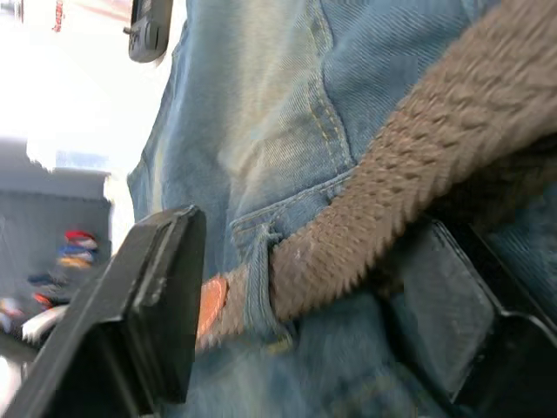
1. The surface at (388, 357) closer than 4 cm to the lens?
no
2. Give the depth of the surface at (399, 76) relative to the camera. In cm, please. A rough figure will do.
About 10 cm from the camera.
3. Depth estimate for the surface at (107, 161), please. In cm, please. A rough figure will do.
65 cm, roughly.
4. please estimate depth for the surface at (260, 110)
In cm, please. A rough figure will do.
It's roughly 18 cm from the lens.
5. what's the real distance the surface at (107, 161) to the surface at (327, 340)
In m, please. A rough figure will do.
I'd say 0.66 m.
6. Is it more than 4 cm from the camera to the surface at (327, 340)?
yes
